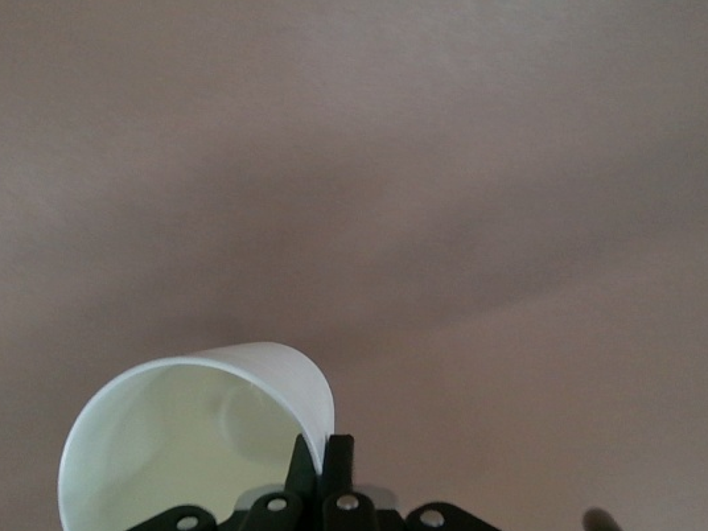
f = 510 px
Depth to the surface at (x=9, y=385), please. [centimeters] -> 33.3 cm
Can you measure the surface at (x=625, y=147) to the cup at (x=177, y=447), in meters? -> 0.274 m
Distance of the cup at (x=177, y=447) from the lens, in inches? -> 7.6 in
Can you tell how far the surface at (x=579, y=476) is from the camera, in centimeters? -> 35.1 cm
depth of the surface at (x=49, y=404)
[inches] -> 13.3 in
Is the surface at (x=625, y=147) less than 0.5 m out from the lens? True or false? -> True
